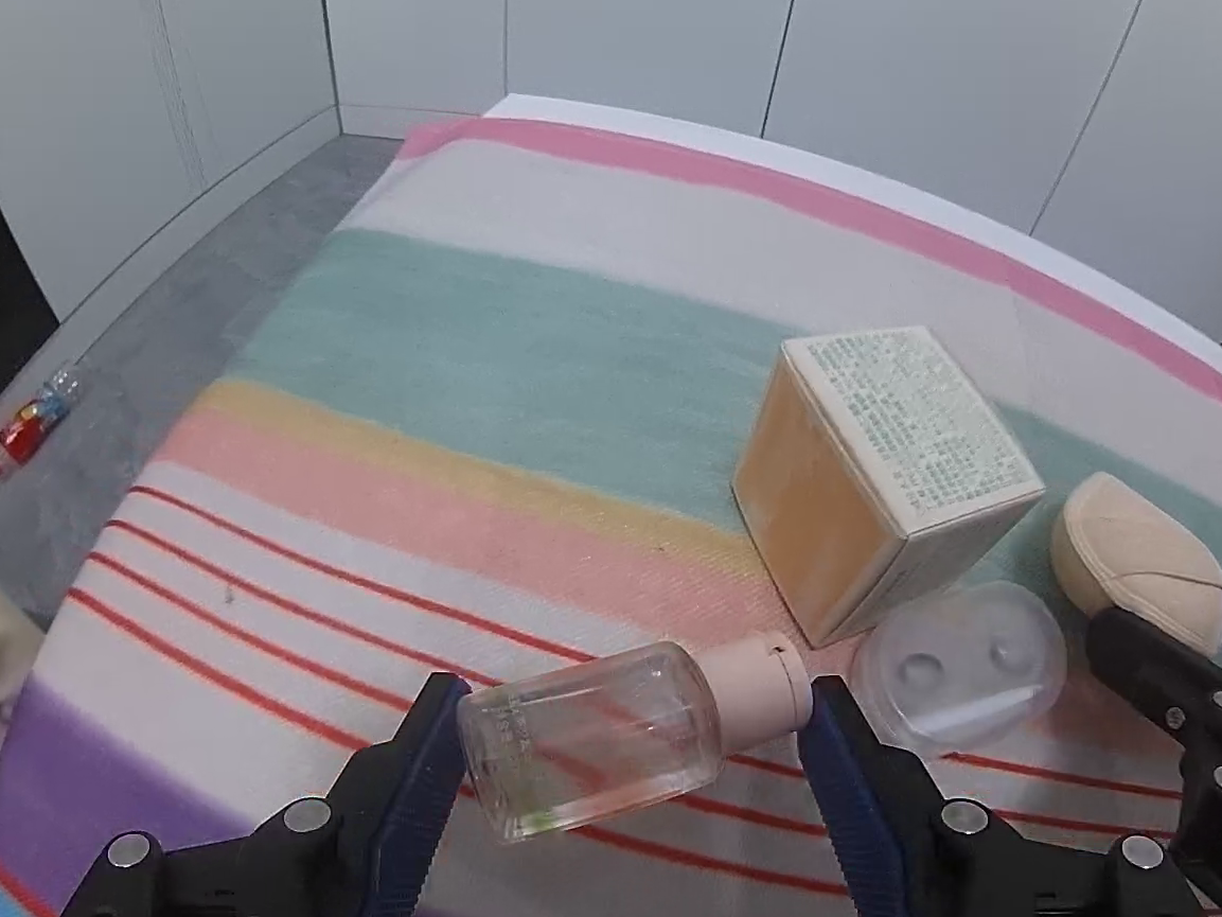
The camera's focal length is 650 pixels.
the small bottle @ 638,726 width estimate (centimetres):
2.6
the cardboard box @ 880,473 camera depth (centimetres):
11.2
depth of the striped cloth (centimetres):
16.7
depth at the small bottle @ 638,726 (centimetres):
10.1
